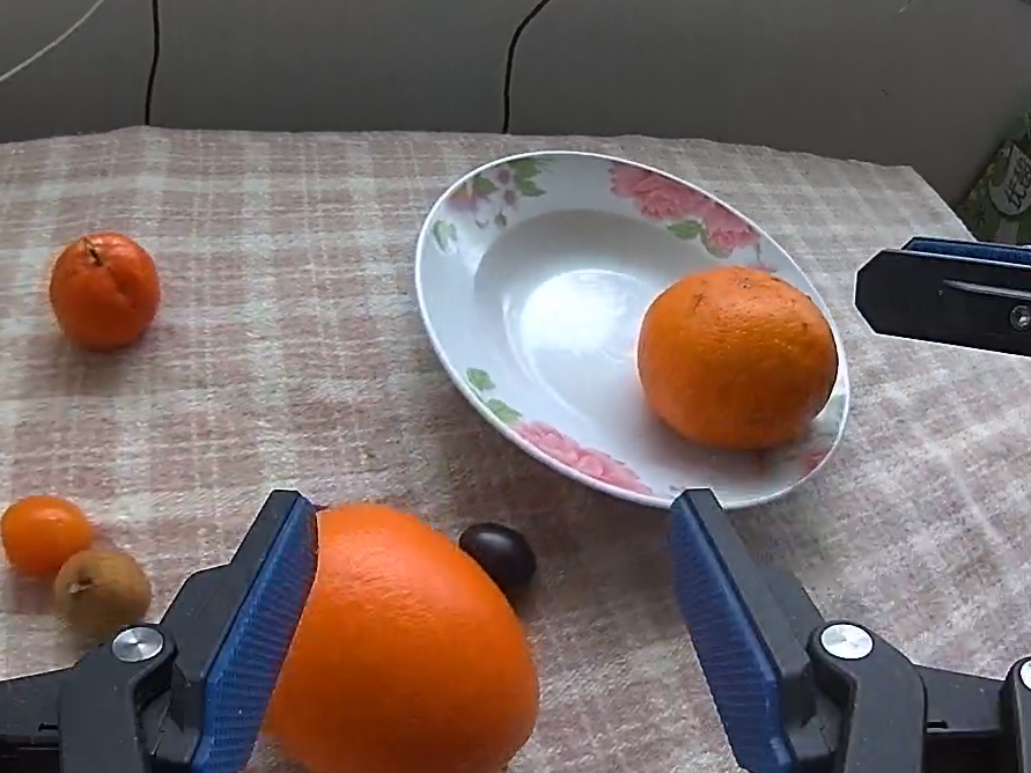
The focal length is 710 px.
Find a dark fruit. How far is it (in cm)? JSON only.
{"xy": [495, 545], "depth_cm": 19.9}
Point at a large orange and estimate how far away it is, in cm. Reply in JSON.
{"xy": [405, 697], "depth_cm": 12.9}
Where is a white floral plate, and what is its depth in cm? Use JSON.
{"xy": [547, 254], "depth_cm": 30.2}
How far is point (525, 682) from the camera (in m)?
0.144
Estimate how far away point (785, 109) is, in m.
0.592
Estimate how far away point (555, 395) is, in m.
0.256
